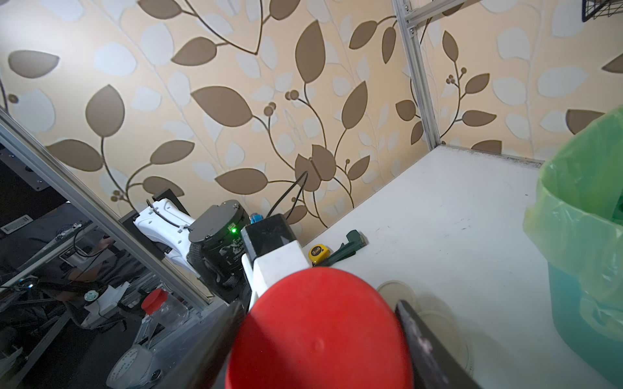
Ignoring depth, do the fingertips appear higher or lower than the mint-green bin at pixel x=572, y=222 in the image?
lower

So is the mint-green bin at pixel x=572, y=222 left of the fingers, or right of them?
right

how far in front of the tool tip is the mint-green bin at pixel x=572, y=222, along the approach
9.2 cm

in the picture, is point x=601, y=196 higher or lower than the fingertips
higher

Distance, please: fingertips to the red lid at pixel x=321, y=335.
1.7 cm

